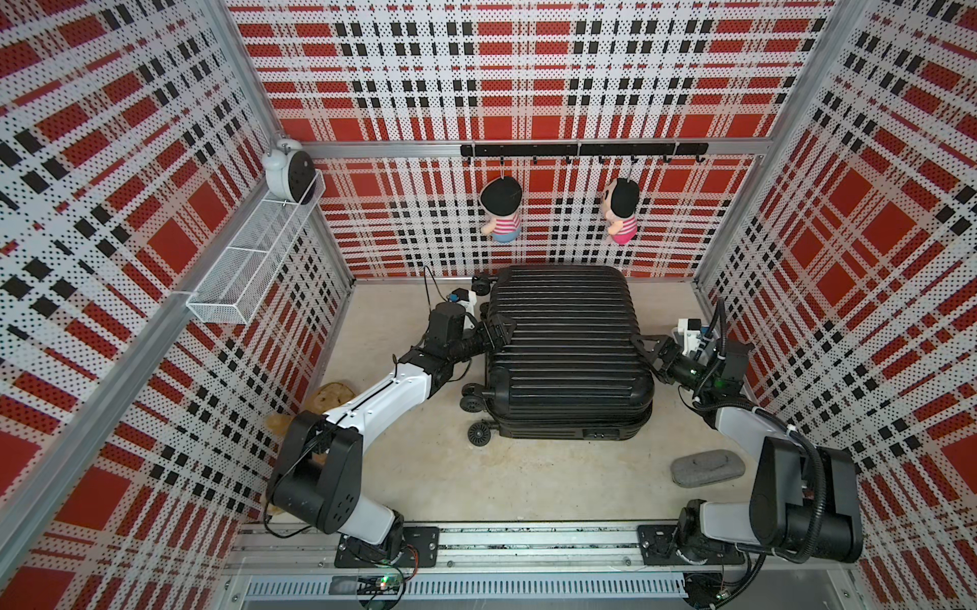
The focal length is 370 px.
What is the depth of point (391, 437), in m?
0.923
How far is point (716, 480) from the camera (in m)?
0.803
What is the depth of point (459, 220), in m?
1.122
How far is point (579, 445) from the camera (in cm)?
88.8
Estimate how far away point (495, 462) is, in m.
0.861
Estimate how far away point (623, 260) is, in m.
1.251
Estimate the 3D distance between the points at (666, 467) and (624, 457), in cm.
9.4
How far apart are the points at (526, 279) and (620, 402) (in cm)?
37.6
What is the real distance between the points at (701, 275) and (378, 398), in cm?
111.2
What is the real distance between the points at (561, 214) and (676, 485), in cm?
76.6
